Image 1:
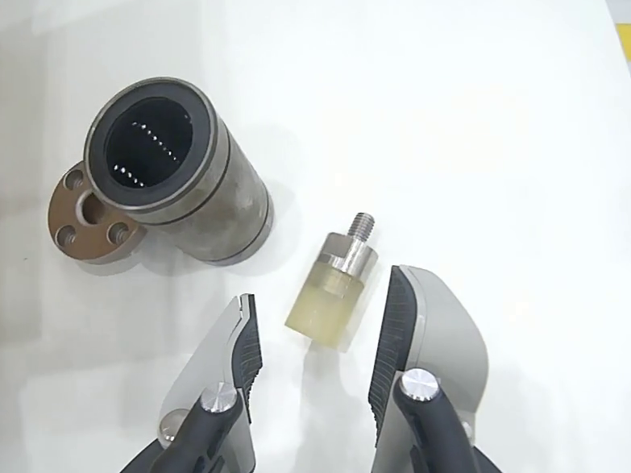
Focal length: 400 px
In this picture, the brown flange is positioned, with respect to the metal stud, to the left.
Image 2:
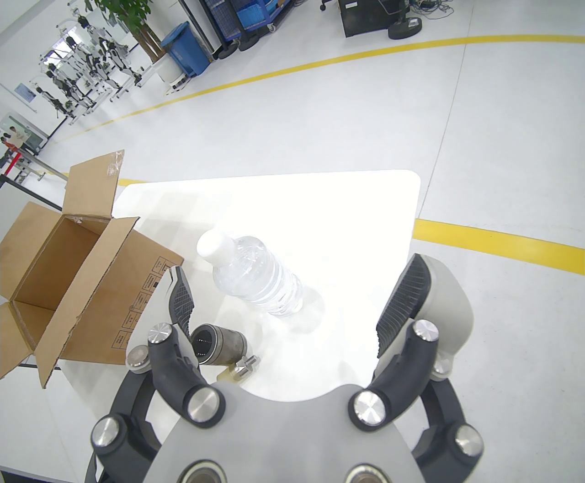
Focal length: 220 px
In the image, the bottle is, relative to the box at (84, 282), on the right.
